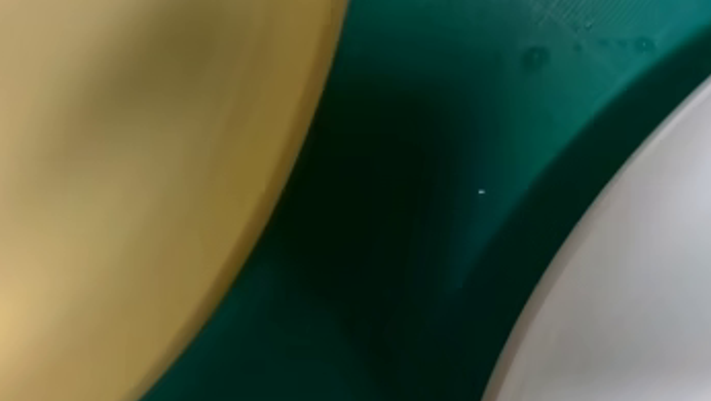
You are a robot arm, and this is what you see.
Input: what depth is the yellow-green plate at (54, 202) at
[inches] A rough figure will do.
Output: 4 in
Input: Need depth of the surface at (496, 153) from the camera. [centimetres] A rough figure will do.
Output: 8 cm
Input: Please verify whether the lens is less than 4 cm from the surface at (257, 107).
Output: no
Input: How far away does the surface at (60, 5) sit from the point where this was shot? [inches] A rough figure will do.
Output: 3 in
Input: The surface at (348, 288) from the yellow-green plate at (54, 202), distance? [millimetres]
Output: 38 mm
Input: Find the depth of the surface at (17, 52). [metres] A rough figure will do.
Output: 0.09 m
